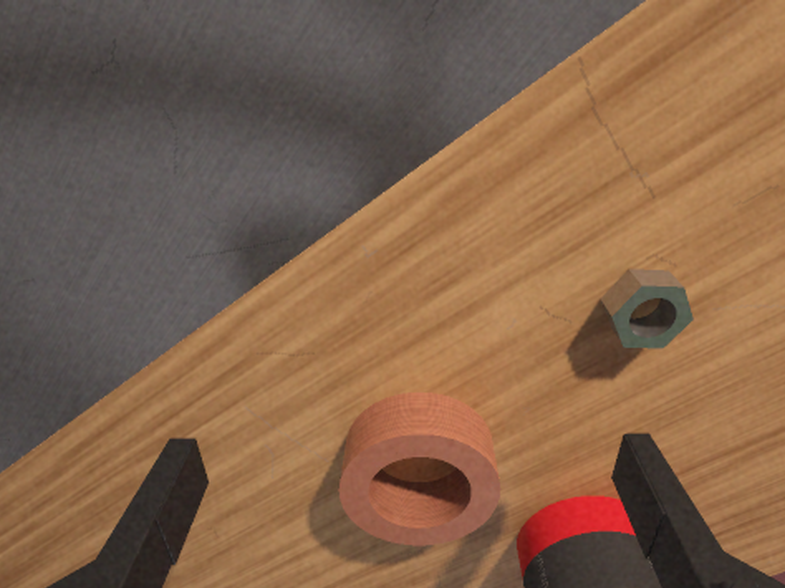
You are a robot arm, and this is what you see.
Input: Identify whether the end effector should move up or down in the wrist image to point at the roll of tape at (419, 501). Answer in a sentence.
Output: Shift down, then it points at the roll of tape.
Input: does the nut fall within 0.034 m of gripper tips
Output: No
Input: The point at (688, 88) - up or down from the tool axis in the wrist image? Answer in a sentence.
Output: Shift up.
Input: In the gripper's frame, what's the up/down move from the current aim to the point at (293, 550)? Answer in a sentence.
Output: Moving 0.085 m down aligns it.
